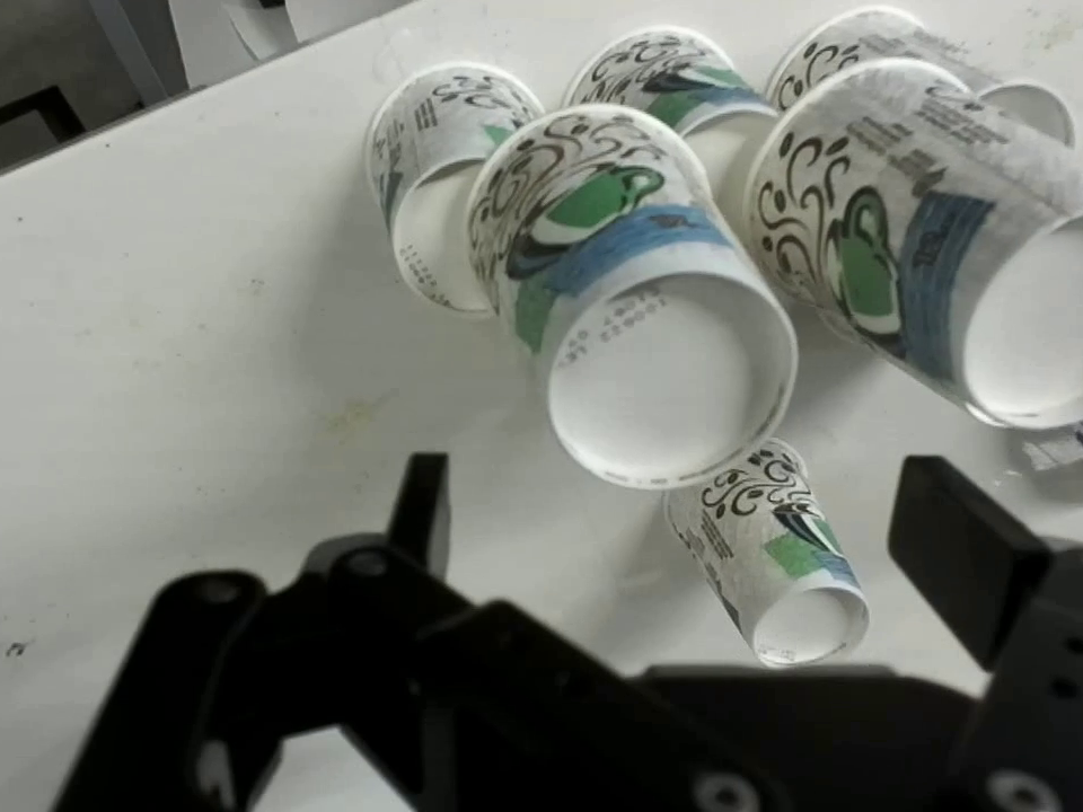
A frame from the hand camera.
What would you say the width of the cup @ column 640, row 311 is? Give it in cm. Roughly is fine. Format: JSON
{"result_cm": 6}
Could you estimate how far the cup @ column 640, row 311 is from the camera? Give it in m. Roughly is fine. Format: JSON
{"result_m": 0.19}
